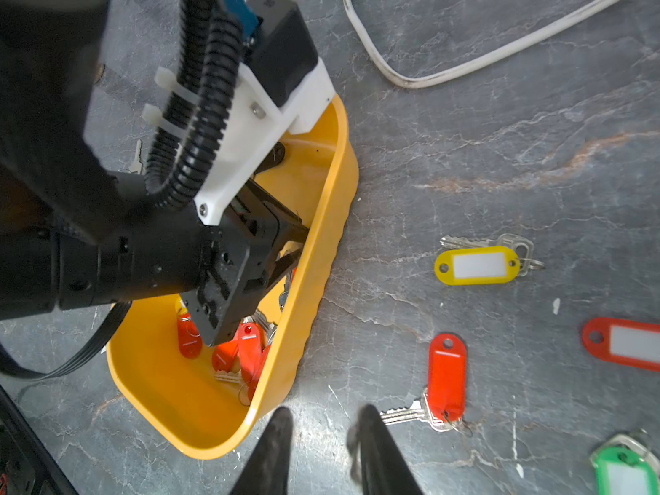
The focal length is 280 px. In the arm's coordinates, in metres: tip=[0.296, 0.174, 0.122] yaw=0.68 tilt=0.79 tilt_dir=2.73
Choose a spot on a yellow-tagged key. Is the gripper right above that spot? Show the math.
Yellow-tagged key: at (478, 265)
Going straight down, the gripper lands at: (396, 364)
Offset right in the picture ≈ 0.055 m
Offset up in the picture ≈ 0.061 m
Picture right, in the arm's axes = (cos(yaw), sin(yaw)) = (cos(0.68), sin(0.68)) = (0.778, 0.629)
Picture up, in the arm's axes = (-sin(yaw), cos(yaw)) = (-0.629, 0.778)
Move = offset right × picture right + offset up × picture up = 0.055 × (0.778, 0.629) + 0.061 × (-0.629, 0.778) = (0.004, 0.082) m
Goal = tip + move = (0.296, 0.174) + (0.004, 0.082) = (0.300, 0.256) m
Distance to move = √(0.004² + 0.082²) = 0.082 m
Lined up (within 0.02 m)? 0.082 ≥ 0.02, so no
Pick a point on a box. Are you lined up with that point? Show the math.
Box: at (200, 406)
Going straight down, the gripper lands at: (396, 364)
Offset right in the picture ≈ -0.145 m
Offset up in the picture ≈ -0.033 m
Picture right, in the arm's axes = (cos(yaw), sin(yaw)) = (cos(0.68), sin(0.68)) = (0.778, 0.629)
Picture up, in the arm's axes = (-sin(yaw), cos(yaw)) = (-0.629, 0.778)
Move = offset right × picture right + offset up × picture up = -0.145 × (0.778, 0.629) + (-0.033) × (-0.629, 0.778) = (-0.092, -0.117) m
Goal = tip + move = (0.296, 0.174) + (-0.092, -0.117) = (0.204, 0.057) m
Distance to move = √((-0.092)² + (-0.117)²) = 0.149 m
Lined up (within 0.02 m)? 0.149 ≥ 0.02, so no
